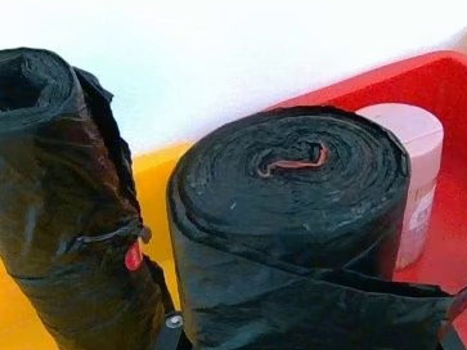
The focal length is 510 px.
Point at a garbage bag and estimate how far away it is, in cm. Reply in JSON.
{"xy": [23, 121], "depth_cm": 13.6}
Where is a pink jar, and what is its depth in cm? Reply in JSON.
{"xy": [412, 124], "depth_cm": 26.3}
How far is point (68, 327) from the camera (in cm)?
19.7
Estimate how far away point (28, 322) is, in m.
0.288
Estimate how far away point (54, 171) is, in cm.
14.9
